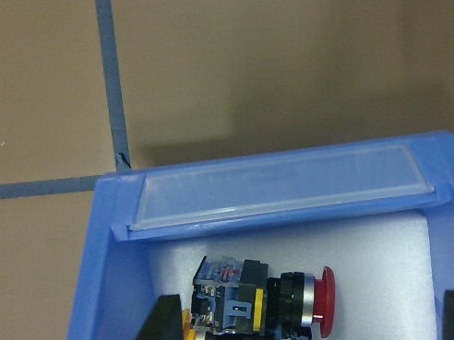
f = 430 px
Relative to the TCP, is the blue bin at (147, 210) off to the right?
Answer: no
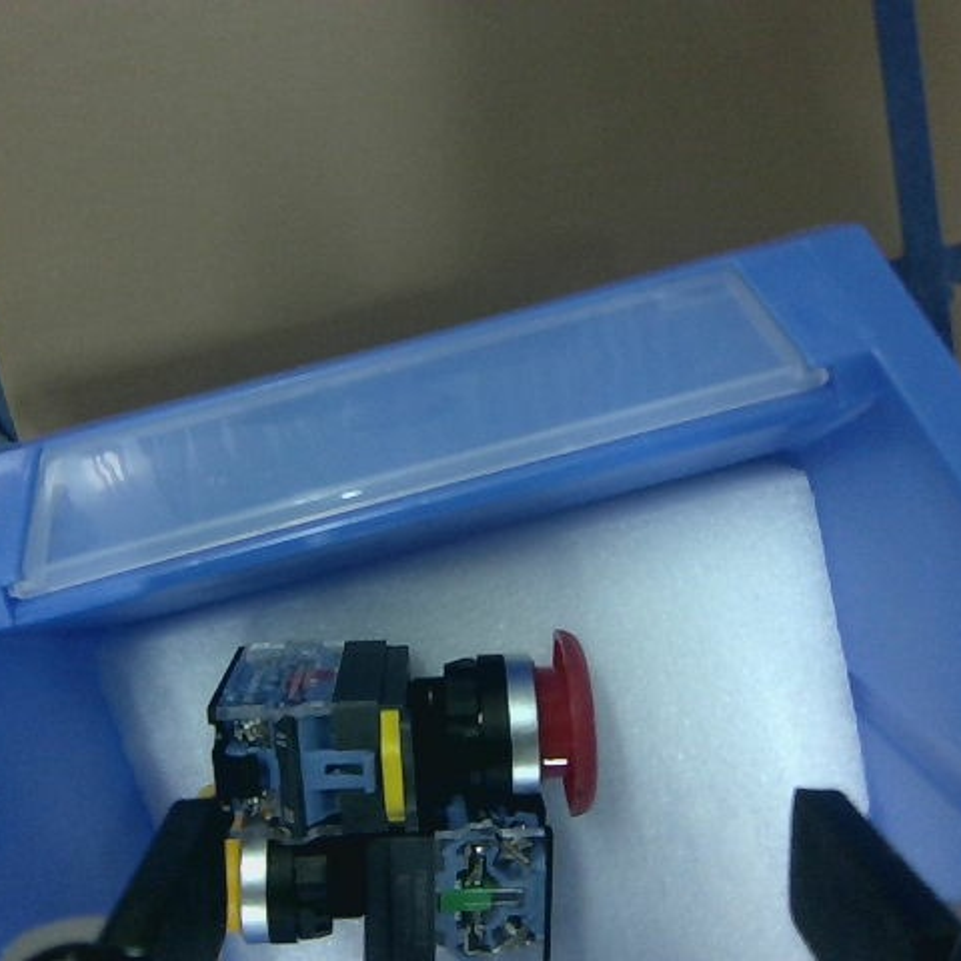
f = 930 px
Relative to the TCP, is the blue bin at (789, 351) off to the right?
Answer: yes
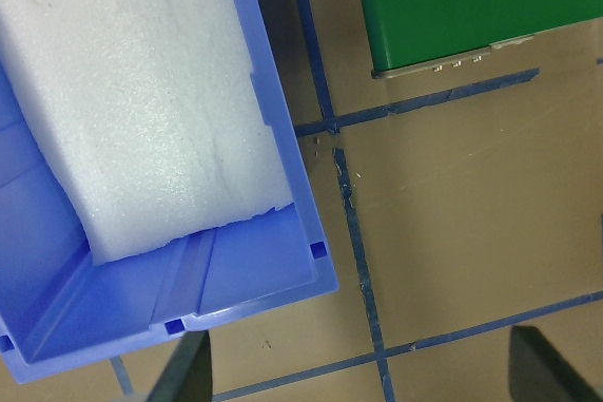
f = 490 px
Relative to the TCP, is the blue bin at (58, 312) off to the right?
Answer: no
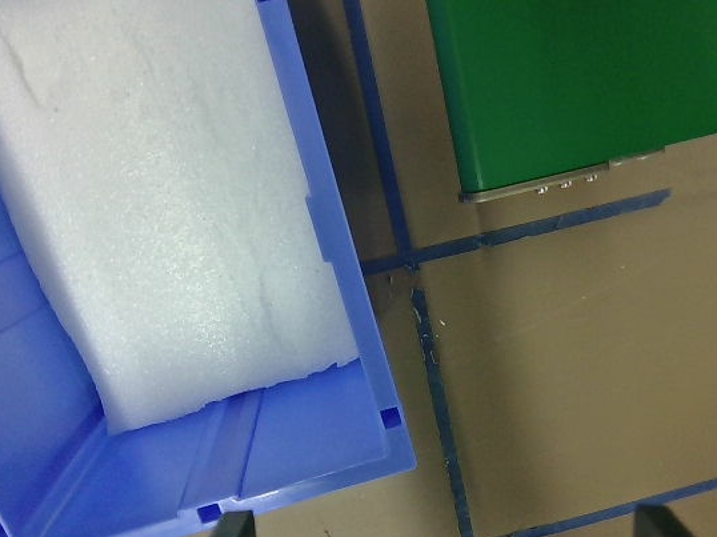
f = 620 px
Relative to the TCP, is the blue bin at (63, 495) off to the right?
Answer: no
